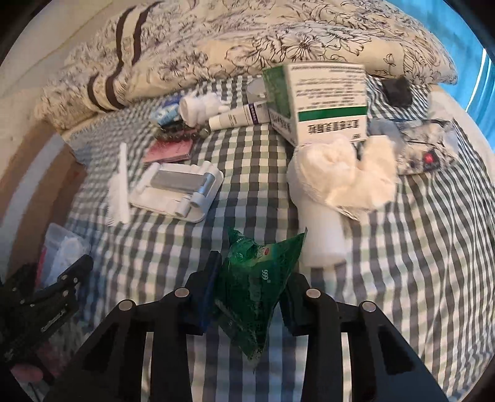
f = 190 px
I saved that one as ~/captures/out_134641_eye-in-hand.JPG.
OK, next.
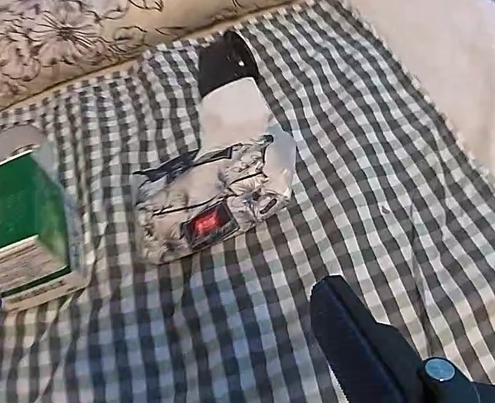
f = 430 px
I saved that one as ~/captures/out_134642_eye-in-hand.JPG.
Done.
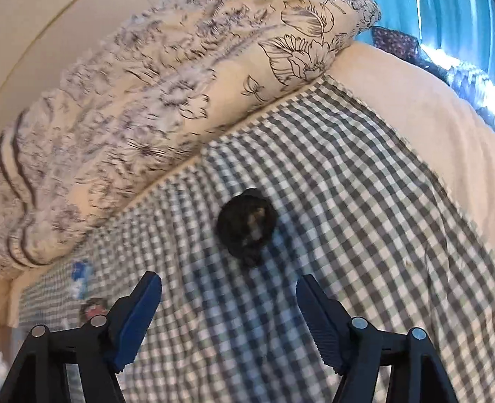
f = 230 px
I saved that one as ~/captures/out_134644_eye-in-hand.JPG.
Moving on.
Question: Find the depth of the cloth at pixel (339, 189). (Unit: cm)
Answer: About 23.5 centimeters from the camera.

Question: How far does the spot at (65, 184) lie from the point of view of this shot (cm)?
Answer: Roughly 39.7 centimeters.

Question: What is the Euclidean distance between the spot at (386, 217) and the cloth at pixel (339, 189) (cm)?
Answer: Roughly 6.1 centimeters.

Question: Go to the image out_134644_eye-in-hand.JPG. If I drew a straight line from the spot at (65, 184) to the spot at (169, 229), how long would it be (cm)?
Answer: roughly 33.2 centimeters

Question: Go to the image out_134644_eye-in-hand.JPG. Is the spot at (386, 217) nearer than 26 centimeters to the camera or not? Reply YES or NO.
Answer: YES

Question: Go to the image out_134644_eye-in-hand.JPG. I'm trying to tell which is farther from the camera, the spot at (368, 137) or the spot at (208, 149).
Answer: The spot at (208, 149) is deeper.

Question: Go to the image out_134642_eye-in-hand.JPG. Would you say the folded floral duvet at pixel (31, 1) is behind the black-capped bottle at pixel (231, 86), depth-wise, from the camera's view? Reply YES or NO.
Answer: YES

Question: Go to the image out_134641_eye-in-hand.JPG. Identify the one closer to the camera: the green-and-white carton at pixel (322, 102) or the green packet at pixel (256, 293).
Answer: I'd say the green packet.

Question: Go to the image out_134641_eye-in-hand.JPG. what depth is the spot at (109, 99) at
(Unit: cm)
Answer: About 34.1 centimeters.

